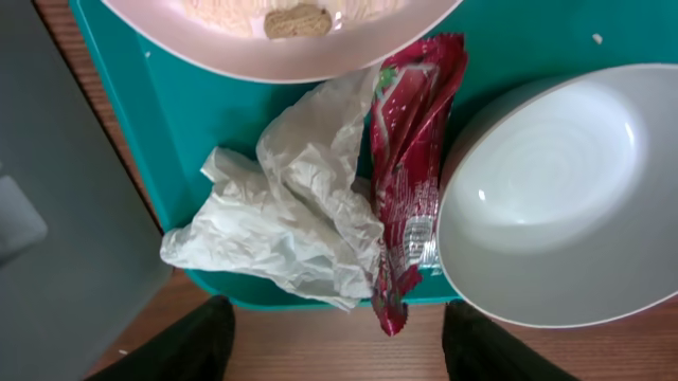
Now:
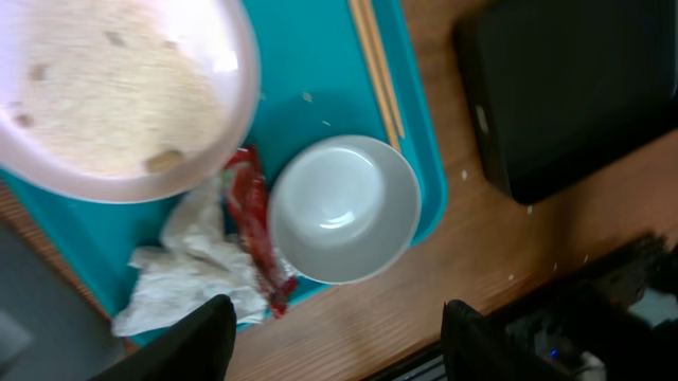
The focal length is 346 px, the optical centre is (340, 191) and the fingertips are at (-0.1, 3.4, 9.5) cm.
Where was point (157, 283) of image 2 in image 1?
[230, 211]
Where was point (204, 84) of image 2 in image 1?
out of view
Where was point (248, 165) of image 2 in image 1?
[432, 71]
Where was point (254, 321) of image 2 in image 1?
[342, 306]
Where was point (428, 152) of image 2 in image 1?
out of view
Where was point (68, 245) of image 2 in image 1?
[128, 112]
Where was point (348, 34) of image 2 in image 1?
out of view
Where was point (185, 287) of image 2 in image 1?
[268, 230]
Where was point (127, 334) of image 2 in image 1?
[174, 264]
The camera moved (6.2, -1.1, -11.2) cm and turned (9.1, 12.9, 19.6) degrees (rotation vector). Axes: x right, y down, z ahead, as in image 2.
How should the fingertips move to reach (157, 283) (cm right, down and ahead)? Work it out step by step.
In image 1: (230, 211)
Lens distortion: small
Without the rotation = (230, 211) rotated by (-9.1, -12.9, -19.6) degrees = (158, 327)
Shift in y = 327 - 283 = 44 px
Pixels from centre = 327 - 191 = 136 px
Depth = (focal length * move down - pixels from centre * move ahead) / shift = (346 * (-1.1) - 136 * (-11.2)) / 44 = (-380.6 - (-1523.2)) / 44 = 1142.6 / 44 = 26.0 cm
Right of the camera = (x - centre x) * depth / focal length = (157 - 340) * 26.0 / 346 = -13.8 cm
Down from the camera = (y - centre y) * depth / focal length = (283 - 191) * 26.0 / 346 = 6.9 cm
From the fingertips = (right, down, depth) - fingertips = (-13.8, 6.9, 26.0) - (-0.1, 3.4, 9.5) = (-13.7, 3.5, 16.5) cm
Between the fingers? no
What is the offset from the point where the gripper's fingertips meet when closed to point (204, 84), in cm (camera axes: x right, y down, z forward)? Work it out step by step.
In image 1: out of view, so can't triangulate
Depth by eye ≈ 24.9 cm
Right of the camera = (x - centre x) * depth / focal length = (204 - 340) * 24.9 / 346 = -9.8 cm
Down from the camera = (y - centre y) * depth / focal length = (84 - 191) * 24.9 / 346 = -7.7 cm
From the fingertips = (right, down, depth) - fingertips = (-9.8, -7.7, 24.9) - (-0.1, 3.4, 9.5) = (-9.7, -11.1, 15.4) cm
Between the fingers? no
